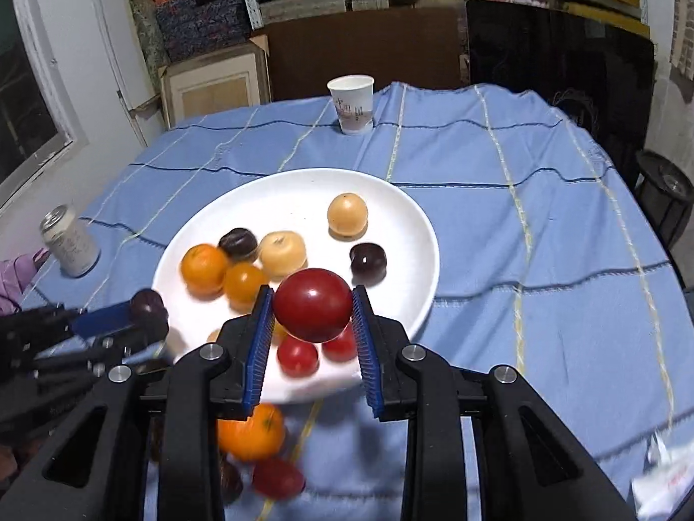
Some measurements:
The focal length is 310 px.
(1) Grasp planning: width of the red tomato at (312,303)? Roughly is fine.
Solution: 3 cm.
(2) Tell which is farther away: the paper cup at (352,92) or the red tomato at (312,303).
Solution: The paper cup.
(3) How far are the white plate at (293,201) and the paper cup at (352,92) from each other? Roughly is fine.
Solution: 20 cm.
